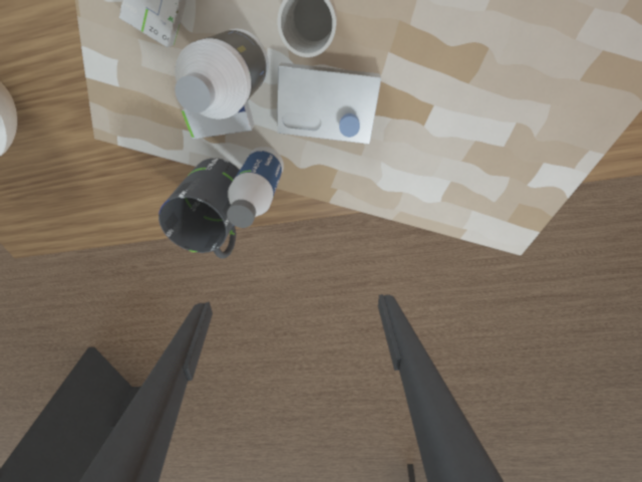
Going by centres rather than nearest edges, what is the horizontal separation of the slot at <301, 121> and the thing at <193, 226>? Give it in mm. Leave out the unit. 167
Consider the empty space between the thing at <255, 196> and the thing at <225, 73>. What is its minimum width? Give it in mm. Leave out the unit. 72
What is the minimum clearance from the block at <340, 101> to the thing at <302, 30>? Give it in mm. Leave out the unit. 23
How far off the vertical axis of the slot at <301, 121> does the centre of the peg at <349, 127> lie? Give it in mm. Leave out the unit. 60
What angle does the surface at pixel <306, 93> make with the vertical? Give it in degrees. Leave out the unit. 90
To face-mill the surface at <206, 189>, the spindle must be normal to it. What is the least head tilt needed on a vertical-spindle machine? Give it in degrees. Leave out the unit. 90
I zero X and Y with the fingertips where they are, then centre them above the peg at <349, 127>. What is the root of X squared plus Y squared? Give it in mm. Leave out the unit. 37
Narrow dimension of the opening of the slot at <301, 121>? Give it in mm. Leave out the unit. 20
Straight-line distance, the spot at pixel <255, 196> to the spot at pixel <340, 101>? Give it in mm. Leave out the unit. 154
